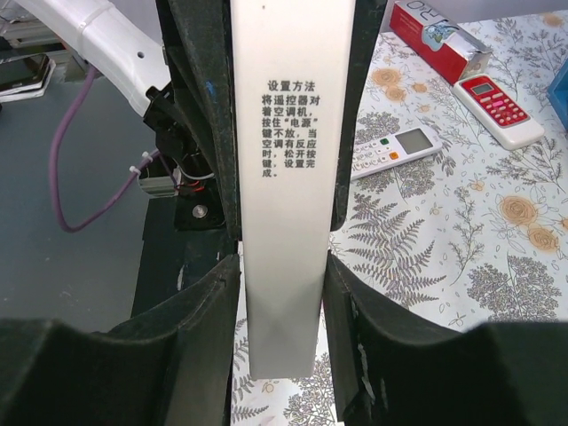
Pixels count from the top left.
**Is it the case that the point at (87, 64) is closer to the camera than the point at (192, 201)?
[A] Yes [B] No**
[B]

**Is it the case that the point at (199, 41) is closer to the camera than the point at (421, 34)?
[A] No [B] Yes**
[B]

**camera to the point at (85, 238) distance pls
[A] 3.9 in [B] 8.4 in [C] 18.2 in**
[C]

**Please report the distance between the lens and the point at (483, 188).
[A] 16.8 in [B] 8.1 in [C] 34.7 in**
[A]

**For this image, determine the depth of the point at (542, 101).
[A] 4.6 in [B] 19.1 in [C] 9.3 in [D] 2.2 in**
[B]

